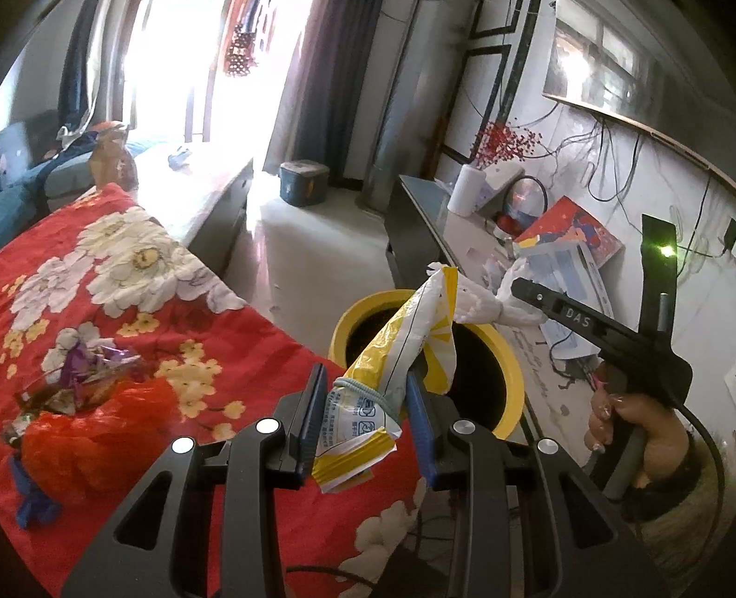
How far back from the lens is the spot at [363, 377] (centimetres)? It's 11.1 cm away.
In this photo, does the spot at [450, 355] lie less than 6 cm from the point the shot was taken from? No
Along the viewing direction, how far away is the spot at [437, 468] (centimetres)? I'd say 6.2 cm.
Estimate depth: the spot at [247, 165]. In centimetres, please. About 115.3 cm from the camera.
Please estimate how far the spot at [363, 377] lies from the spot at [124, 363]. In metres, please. Somewhere around 0.194 m.
